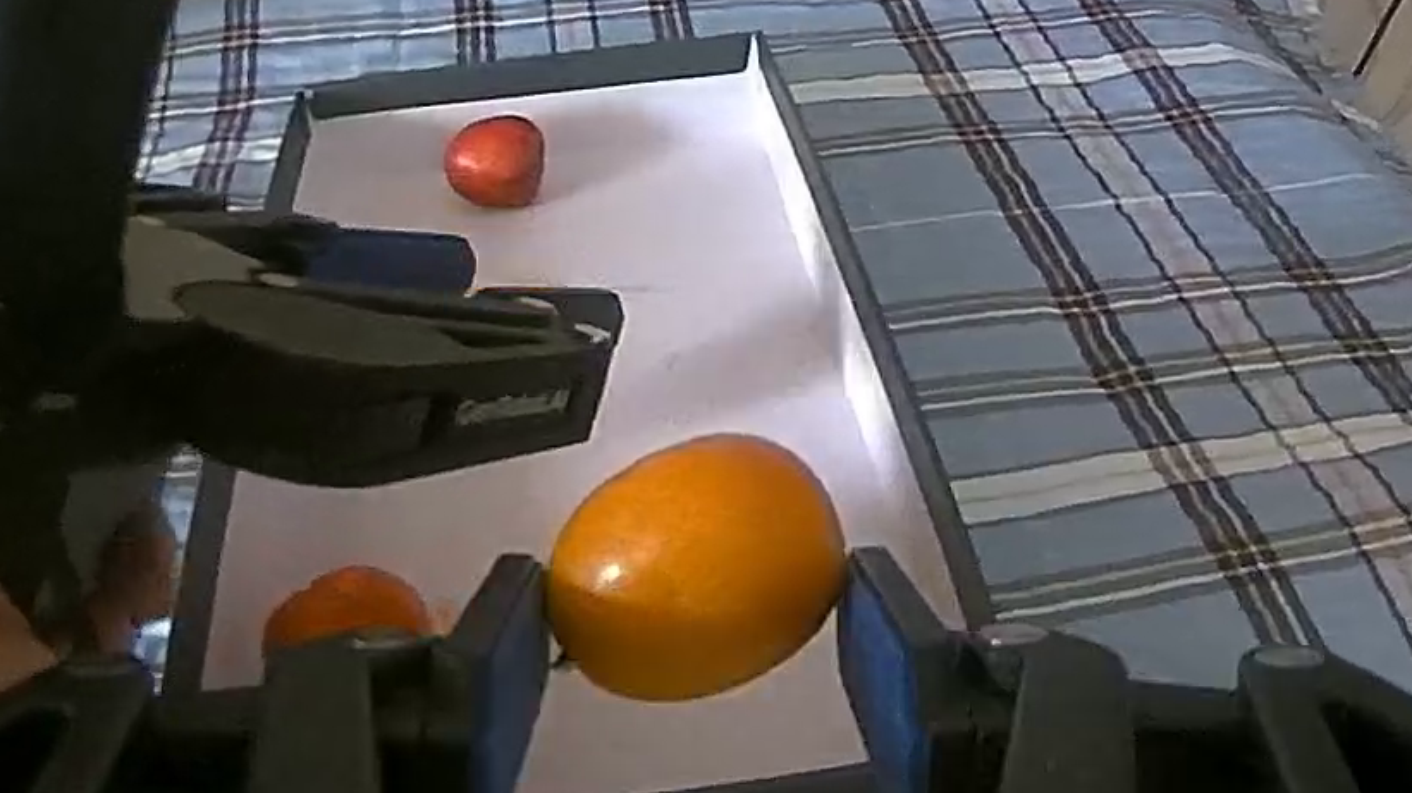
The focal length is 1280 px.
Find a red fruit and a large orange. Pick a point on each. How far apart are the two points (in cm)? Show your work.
Red fruit: at (496, 157), depth ~ 43.3 cm
Large orange: at (697, 568), depth ~ 13.1 cm
Offset across the image ~ 9.7 cm
Depth offset = 43.3 - 13.1 = 30.2 cm
Distance = sqrt(offset across the image**2 + depth offset**2) = sqrt(9.7**2 + 30.2**2) = 31.7 cm
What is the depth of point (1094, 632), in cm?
28.9
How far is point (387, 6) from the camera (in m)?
0.56
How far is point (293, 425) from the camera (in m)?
0.18
